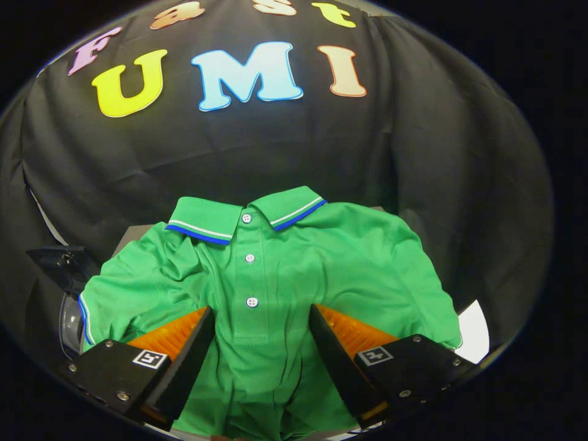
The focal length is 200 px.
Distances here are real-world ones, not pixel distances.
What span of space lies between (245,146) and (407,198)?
698mm

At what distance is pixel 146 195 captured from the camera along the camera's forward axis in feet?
2.058

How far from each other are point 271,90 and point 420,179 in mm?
676

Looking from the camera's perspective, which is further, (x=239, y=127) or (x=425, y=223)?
(x=425, y=223)

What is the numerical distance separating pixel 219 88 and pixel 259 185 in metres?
0.451

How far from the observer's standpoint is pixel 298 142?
2.247 feet

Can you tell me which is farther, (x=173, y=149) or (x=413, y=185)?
(x=413, y=185)

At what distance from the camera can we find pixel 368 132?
72.6 centimetres

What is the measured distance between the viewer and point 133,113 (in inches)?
16.93

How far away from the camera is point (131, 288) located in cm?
13.5

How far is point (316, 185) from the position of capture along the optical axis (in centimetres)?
82.0

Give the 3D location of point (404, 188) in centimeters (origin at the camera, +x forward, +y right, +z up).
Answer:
(77.5, 48.8, 16.0)

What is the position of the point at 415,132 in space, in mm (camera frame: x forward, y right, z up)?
(627, 510, 406)

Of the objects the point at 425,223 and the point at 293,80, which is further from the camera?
the point at 425,223

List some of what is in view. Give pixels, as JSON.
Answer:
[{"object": "washing machine", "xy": [67, 306]}, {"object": "polo shirt", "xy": [290, 269]}]

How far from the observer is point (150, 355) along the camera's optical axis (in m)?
0.053

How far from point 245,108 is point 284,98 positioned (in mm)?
138

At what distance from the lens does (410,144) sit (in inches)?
26.48
